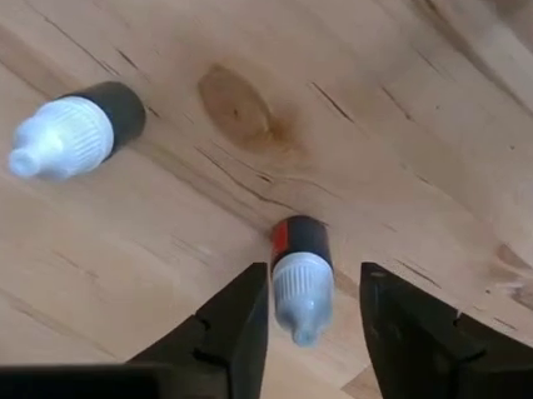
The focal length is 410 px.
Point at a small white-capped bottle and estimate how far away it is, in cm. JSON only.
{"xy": [85, 124], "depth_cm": 9.1}
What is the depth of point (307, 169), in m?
0.13
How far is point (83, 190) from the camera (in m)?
0.13
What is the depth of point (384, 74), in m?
0.12
